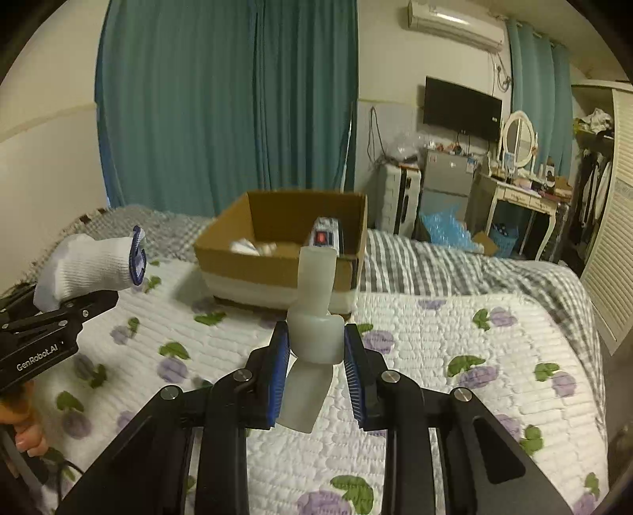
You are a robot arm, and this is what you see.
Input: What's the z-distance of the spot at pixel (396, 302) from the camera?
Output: 35.4 centimetres.
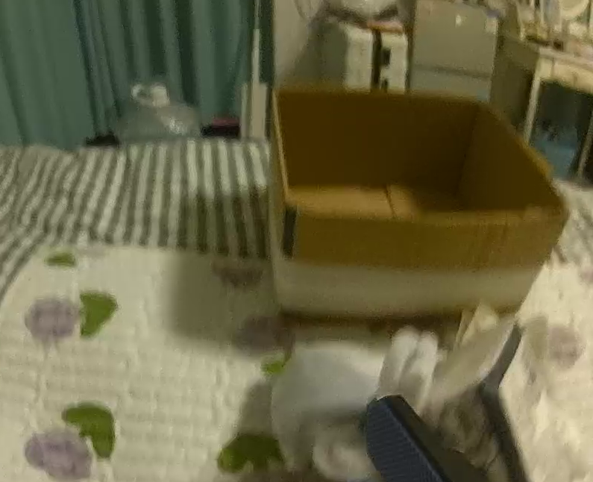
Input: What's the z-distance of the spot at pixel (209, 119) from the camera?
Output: 223.9 centimetres.
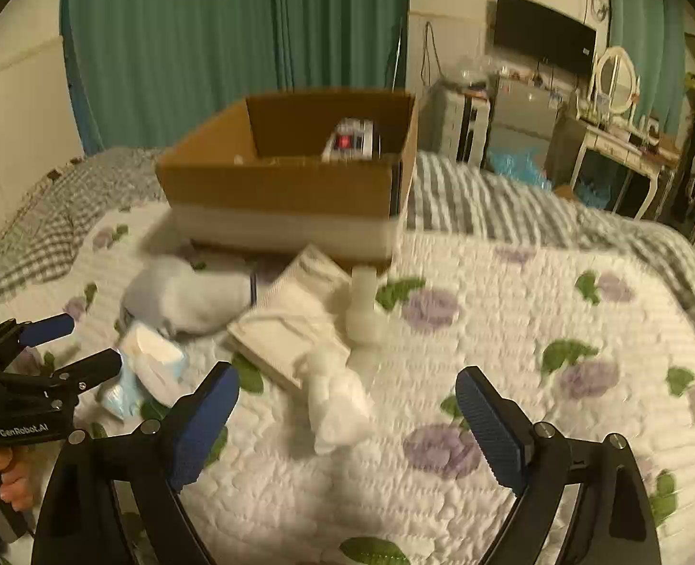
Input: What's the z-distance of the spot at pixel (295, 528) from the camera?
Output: 11.8 centimetres.
